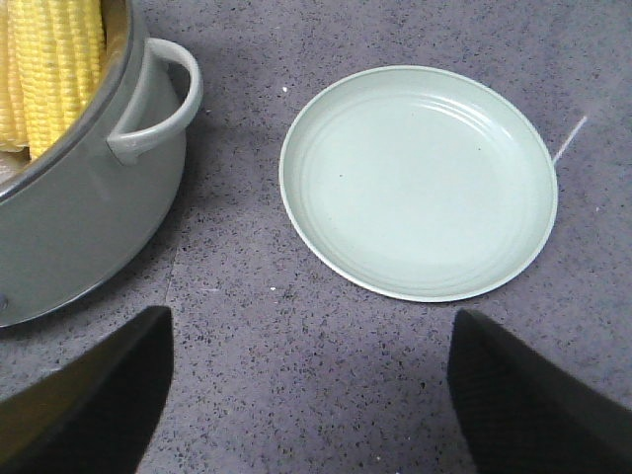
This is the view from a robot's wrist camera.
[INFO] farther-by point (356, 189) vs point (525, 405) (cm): 27.8
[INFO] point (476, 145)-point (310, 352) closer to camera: point (310, 352)
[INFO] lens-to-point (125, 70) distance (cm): 25.3
